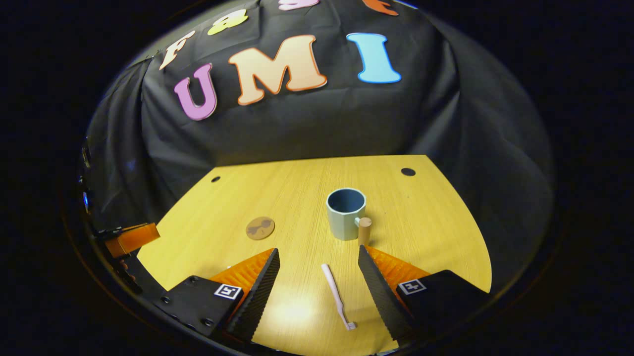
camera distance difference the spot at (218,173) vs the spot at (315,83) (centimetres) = 24.4
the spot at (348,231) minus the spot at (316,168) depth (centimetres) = -30.9
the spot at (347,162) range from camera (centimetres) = 60.5
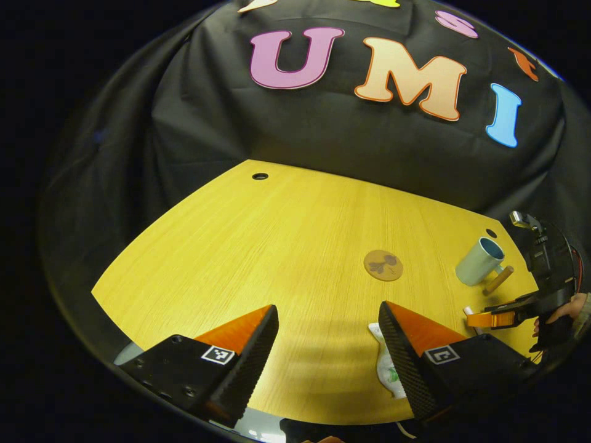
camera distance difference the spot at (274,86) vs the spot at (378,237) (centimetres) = 6.9
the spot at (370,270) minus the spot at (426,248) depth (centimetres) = -5.0
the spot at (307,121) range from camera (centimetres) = 53.4
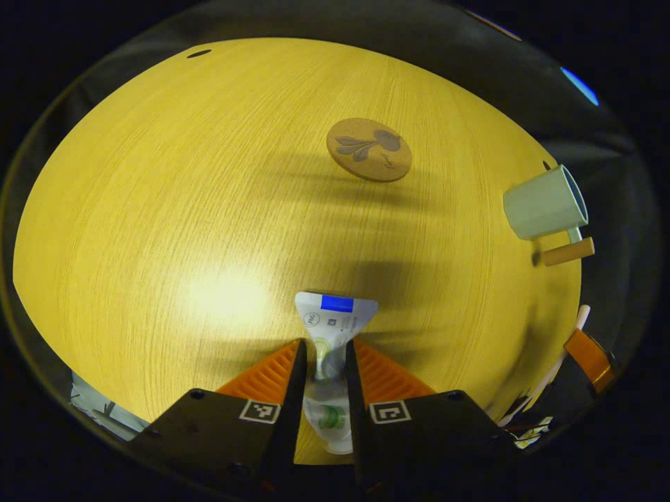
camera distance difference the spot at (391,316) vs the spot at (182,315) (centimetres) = 3.2
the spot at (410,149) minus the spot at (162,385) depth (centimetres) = 8.9
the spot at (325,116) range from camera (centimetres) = 17.7
